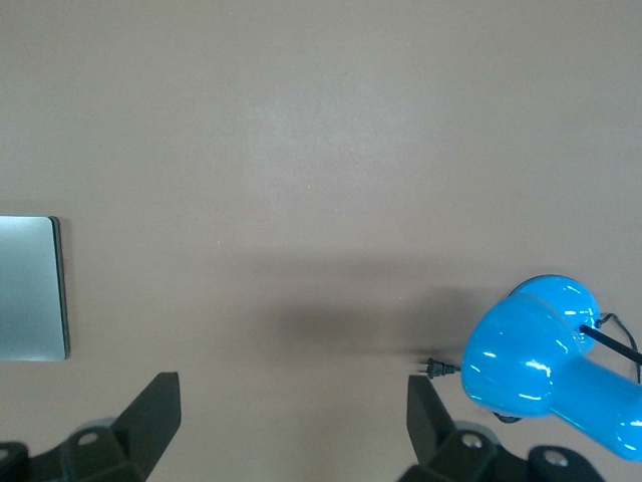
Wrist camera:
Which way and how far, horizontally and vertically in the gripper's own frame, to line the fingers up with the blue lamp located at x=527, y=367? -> 17.9 cm to the right, then 5.9 cm down.
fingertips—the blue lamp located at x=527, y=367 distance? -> Approx. 23.7 cm.
